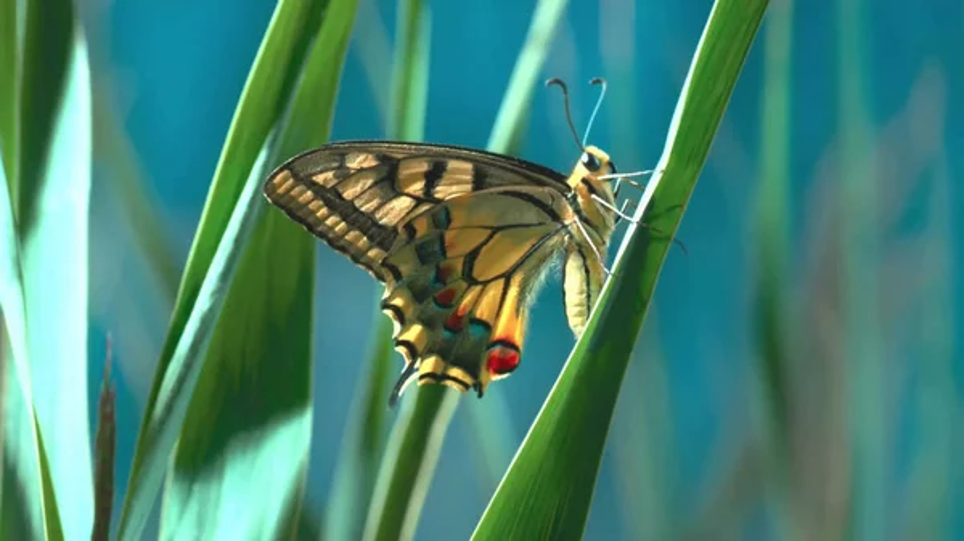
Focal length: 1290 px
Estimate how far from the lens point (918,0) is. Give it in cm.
17.9
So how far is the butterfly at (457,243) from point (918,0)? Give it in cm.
7.3
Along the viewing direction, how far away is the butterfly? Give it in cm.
17.0
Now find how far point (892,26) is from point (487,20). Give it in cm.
5.6
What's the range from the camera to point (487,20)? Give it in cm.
18.0
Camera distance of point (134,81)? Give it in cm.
18.2
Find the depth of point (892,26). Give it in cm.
17.9
